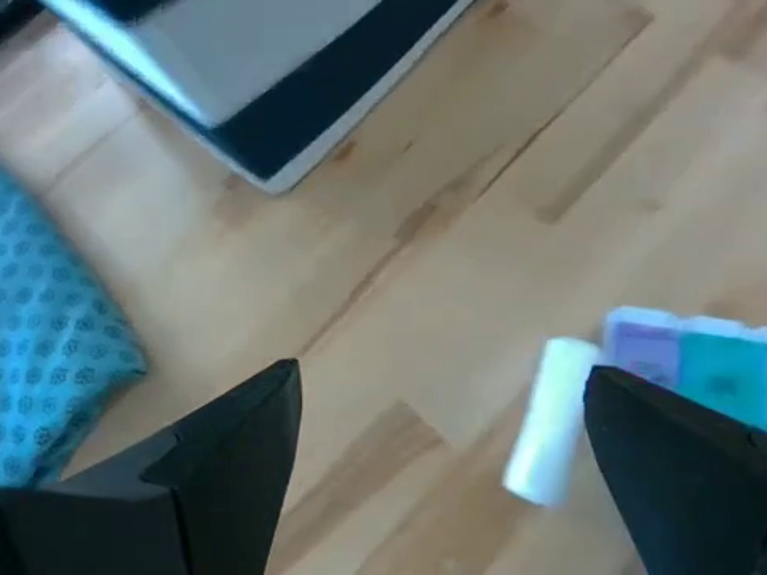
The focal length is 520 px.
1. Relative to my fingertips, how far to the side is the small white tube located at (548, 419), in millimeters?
Right 65 mm
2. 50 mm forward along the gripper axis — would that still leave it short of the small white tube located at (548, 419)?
Yes
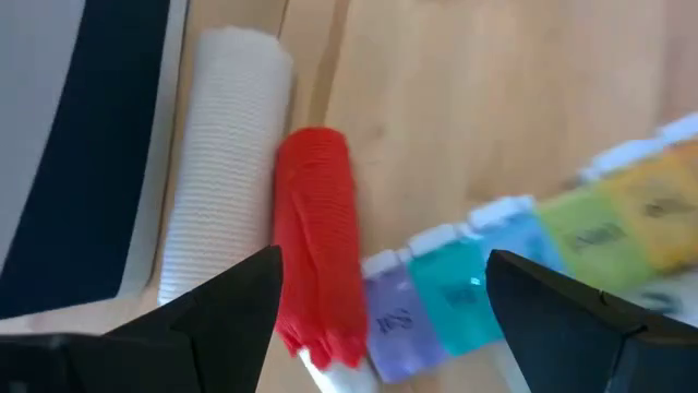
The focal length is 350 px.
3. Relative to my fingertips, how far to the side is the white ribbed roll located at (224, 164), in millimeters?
Left 76 mm
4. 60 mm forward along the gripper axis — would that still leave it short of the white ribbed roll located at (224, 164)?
Yes
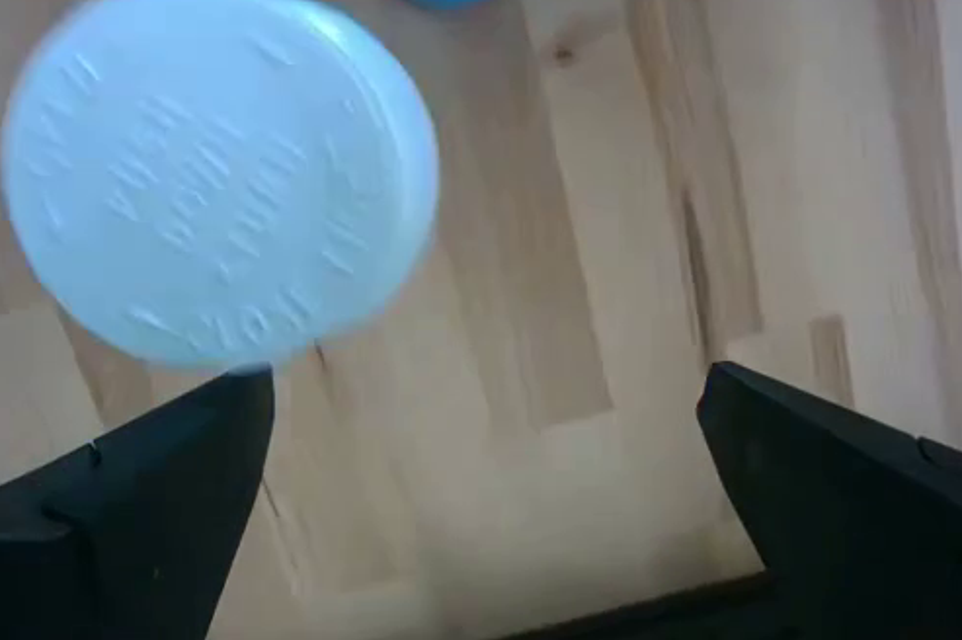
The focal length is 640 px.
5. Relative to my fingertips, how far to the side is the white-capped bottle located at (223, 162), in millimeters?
Left 37 mm
